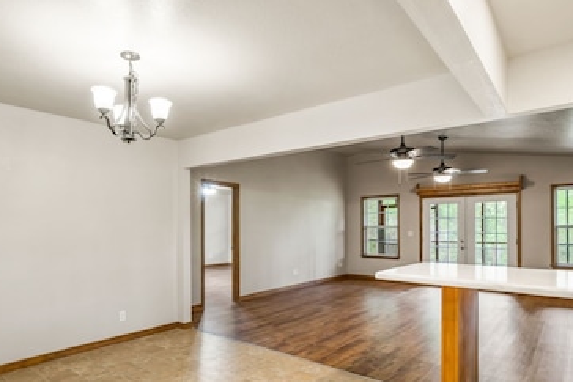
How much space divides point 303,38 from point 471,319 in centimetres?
213

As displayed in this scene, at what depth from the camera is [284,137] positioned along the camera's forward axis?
13.2ft

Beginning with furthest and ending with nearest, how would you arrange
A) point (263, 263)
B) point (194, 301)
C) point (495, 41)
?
point (263, 263)
point (194, 301)
point (495, 41)

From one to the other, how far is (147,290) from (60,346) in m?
1.12

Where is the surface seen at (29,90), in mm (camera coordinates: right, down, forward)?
(-2216, -847, 3080)

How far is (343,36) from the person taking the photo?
2.44 meters

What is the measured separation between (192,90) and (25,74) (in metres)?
1.26

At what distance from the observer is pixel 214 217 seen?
12.6 meters

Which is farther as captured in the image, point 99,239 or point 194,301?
point 194,301

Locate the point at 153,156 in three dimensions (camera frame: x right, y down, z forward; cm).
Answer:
(-172, -42, 463)

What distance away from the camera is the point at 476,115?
3006 millimetres

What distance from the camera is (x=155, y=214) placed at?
181 inches

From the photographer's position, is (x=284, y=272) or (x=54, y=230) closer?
(x=54, y=230)

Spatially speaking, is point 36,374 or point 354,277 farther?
point 354,277

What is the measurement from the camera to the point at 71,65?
2.63 metres

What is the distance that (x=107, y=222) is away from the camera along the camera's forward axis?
407cm

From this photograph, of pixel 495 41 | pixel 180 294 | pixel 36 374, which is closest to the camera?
pixel 495 41

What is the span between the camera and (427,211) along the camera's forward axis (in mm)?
8692

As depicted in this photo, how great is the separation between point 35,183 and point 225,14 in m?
2.73

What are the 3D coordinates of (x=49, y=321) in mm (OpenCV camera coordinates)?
(-2436, 1337, 3461)

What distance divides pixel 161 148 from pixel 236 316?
2.68 metres

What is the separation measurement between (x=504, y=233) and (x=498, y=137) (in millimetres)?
2672

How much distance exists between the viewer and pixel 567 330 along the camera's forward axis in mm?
4884
